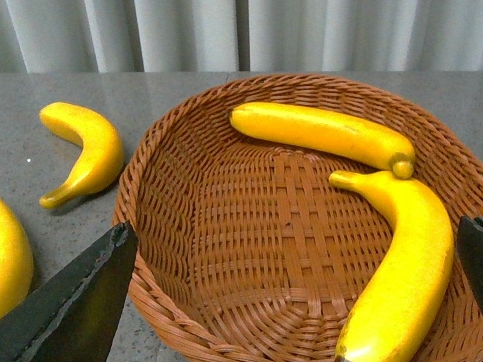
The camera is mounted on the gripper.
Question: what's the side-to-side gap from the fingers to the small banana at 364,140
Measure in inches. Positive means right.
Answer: 3.5

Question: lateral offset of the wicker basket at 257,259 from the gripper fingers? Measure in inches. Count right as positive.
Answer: -0.2

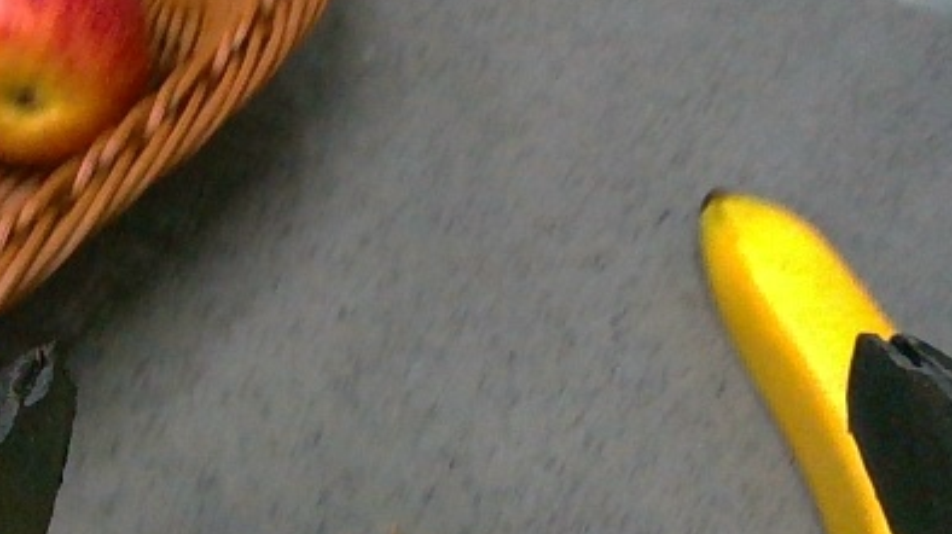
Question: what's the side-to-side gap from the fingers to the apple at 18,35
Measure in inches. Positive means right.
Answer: -3.5

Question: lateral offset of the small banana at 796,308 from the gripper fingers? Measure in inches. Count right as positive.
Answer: 4.4

